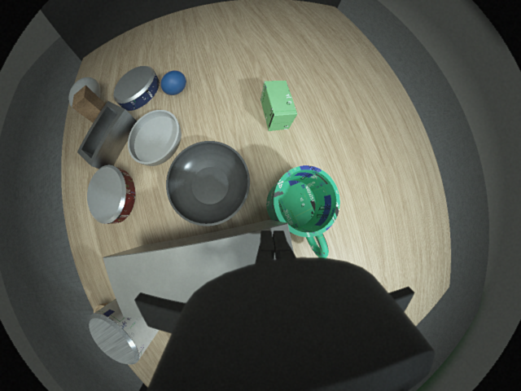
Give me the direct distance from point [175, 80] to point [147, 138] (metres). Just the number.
0.099
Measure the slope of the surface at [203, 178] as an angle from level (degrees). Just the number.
0
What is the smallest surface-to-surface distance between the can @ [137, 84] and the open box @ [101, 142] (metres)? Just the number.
0.008
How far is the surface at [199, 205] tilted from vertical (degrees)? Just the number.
66
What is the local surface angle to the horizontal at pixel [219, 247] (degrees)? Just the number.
0
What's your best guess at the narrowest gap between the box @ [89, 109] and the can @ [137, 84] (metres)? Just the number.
0.032
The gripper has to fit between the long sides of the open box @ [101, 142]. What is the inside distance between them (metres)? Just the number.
0.037
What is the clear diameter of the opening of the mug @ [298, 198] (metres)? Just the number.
0.067
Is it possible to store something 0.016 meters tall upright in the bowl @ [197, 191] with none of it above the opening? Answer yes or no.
yes
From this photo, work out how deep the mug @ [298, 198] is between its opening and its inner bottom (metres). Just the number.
0.056
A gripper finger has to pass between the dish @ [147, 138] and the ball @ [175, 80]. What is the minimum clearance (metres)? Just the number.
0.030
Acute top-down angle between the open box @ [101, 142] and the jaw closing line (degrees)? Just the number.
62
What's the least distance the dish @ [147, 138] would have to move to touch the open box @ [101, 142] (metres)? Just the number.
0.008
